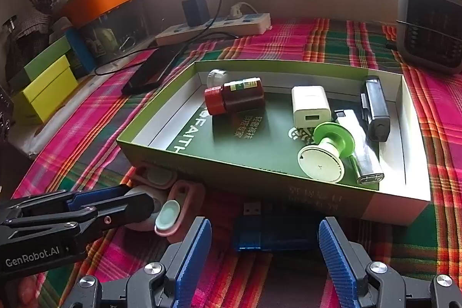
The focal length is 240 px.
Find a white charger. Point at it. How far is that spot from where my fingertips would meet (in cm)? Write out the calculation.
Where the fingertips would meet: at (265, 227), depth ≈ 12.9 cm
White charger: at (310, 104), depth ≈ 19.8 cm
Forward = object depth − fingertip depth = 19.8 − 12.9 = 6.9 cm
Right of the fingertips ≈ 4.0 cm
Down from the fingertips ≈ -8.6 cm
Straight-line distance = √(forward² + right² + down²) = √(6.9² + 4.0² + (-8.6)²) = 11.7 cm
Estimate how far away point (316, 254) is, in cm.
13.8
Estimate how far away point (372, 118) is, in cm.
17.5
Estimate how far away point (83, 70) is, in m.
0.465
